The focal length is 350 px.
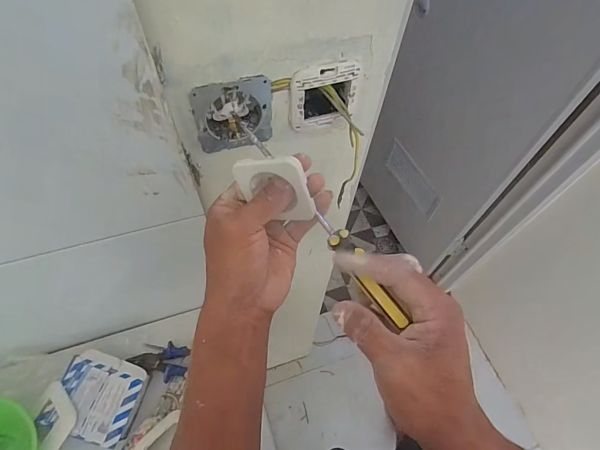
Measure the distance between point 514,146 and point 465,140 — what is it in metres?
0.20

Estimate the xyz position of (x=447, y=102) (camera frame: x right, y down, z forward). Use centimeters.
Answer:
(50.9, -42.3, 121.0)

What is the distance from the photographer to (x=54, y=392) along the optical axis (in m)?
0.51

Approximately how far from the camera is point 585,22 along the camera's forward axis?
742 millimetres

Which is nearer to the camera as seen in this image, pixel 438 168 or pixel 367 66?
pixel 367 66

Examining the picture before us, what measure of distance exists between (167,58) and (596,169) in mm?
1022

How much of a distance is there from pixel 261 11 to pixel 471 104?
3.515ft

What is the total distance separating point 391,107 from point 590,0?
729 mm

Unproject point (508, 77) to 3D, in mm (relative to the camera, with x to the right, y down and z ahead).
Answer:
(586, -414, 983)

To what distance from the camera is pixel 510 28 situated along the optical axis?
3.063ft

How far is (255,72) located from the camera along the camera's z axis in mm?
295

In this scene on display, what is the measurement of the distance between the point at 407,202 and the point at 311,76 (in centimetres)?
133.8

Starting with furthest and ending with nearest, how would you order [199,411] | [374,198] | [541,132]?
[374,198] → [541,132] → [199,411]

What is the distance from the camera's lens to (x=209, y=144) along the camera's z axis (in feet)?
1.10

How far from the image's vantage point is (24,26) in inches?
37.63

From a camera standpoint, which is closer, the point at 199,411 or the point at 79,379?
the point at 199,411

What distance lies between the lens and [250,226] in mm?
257

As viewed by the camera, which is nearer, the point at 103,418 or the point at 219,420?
the point at 219,420

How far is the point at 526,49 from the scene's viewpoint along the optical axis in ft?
2.97

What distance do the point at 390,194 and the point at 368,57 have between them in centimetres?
138.2

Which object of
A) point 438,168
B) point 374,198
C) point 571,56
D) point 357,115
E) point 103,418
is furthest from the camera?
point 374,198

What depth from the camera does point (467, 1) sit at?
1.01 metres

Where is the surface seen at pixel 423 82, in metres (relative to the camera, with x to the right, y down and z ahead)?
(0.443, -0.512, 1.257)
